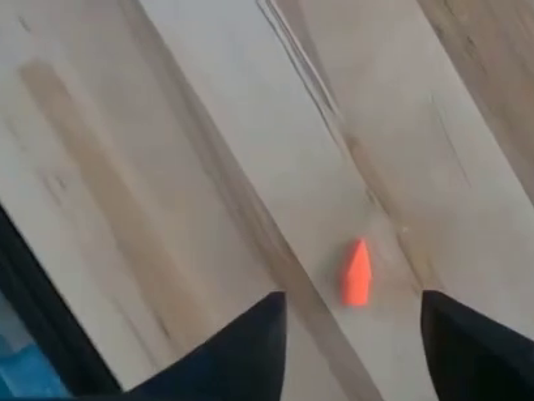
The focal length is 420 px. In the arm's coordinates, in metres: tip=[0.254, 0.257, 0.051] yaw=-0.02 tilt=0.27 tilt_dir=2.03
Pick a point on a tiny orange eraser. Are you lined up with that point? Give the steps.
Tiny orange eraser: at (357, 272)
Where the gripper would land: (365, 265)
Offset right in the picture ≈ -0.003 m
Offset up in the picture ≈ -0.003 m
Picture right, in the arm's axes = (cos(yaw), sin(yaw)) = (cos(-0.02), sin(-0.02)) = (1.000, -0.020)
Picture up, in the arm's axes = (-sin(yaw), cos(yaw)) = (0.020, 1.000)
Move = offset right × picture right + offset up × picture up = -0.003 × (1.000, -0.020) + (-0.003) × (0.020, 1.000) = (-0.003, -0.003) m
Goal = tip + move = (0.254, 0.257) + (-0.003, -0.003) = (0.251, 0.254) m
Distance to move = √((-0.003)² + (-0.003)²) = 0.004 m
Lined up (within 0.02 m)? 0.004 < 0.02, so yes
